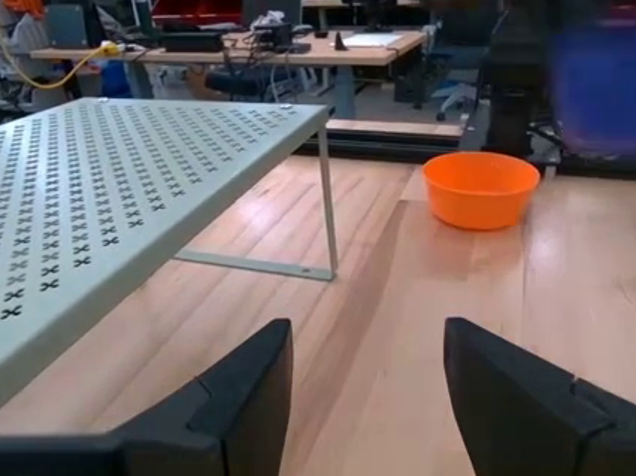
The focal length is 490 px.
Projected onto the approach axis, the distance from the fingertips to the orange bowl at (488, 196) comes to 37 centimeters.
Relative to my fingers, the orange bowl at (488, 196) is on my right.
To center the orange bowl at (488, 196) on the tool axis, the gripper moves 15 centimeters right and 5 centimeters down.
